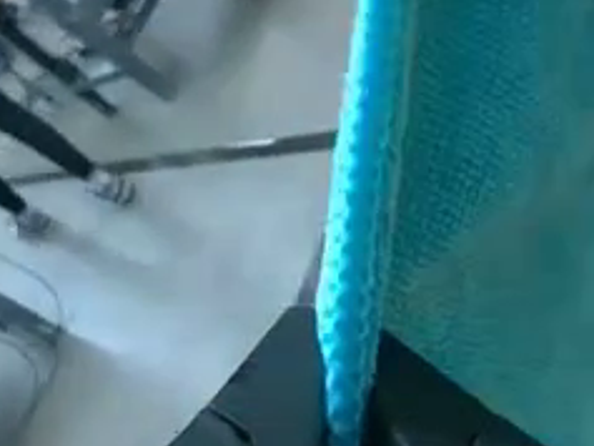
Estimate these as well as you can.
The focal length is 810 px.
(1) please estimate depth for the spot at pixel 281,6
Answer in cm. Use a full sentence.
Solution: The spot at pixel 281,6 sits 324.8 centimetres from the camera.
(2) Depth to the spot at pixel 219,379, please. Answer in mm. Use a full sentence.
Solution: In this image, the depth of the spot at pixel 219,379 is roughly 2274 millimetres.
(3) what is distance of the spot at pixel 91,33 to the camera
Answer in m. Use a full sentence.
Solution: The z-distance from the camera to the spot at pixel 91,33 is 3.299 metres.
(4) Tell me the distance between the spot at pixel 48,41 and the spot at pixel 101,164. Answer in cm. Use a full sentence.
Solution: The actual distance between the spot at pixel 48,41 and the spot at pixel 101,164 is close to 61.7 centimetres.
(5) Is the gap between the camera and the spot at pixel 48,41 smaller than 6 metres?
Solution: yes
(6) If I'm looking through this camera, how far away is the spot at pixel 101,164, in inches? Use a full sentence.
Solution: The spot at pixel 101,164 lies at roughly 145.3 inches from the camera.
